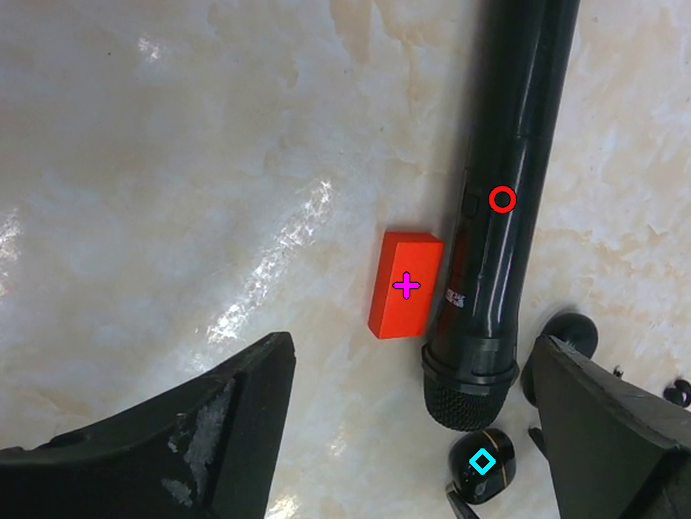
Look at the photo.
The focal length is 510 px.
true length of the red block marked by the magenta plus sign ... 2.1 inches
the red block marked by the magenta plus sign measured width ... 1.1 inches
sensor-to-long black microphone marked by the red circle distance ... 8.6 inches
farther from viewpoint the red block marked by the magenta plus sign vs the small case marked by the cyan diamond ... The small case
